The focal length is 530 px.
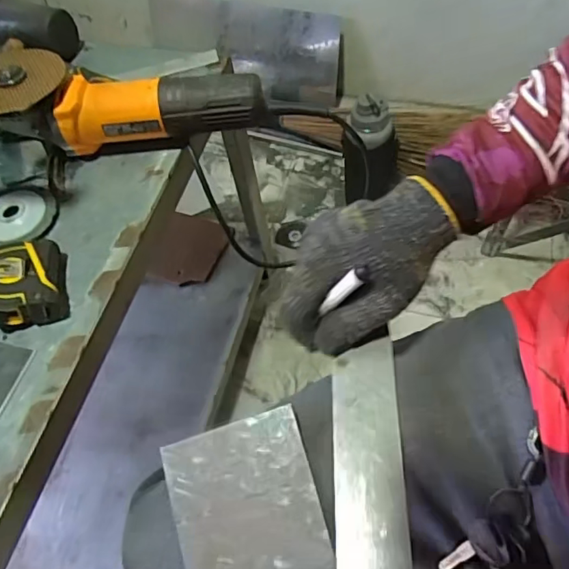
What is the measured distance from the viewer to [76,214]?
0.535m

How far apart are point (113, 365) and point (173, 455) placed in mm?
525

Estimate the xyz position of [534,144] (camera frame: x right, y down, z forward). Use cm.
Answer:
(17.9, -10.0, 36.1)

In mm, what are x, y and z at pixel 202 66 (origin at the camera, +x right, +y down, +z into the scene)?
(-101, -270, 634)

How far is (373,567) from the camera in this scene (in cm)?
31.7

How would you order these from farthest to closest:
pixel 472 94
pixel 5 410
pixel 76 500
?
1. pixel 472 94
2. pixel 76 500
3. pixel 5 410

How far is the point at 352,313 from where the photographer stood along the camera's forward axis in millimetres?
366

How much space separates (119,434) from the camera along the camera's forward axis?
0.825 meters

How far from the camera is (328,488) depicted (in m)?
0.393

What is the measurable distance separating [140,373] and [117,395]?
4.5cm

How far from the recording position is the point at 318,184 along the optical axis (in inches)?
47.41

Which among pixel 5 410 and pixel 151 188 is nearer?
pixel 5 410

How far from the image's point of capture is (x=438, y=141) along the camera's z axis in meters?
1.071

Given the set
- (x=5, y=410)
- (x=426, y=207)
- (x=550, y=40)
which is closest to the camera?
(x=426, y=207)

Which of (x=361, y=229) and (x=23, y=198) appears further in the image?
(x=23, y=198)

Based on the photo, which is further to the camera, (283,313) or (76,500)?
(76,500)

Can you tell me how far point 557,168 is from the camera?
0.367m

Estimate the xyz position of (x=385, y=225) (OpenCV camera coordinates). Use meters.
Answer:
(0.071, -0.042, 0.365)

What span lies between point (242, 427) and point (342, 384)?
0.268 feet

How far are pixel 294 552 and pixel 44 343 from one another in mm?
263

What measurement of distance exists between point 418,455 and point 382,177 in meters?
0.812

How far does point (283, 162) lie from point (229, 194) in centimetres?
15.9

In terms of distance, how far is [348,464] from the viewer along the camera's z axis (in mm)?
353
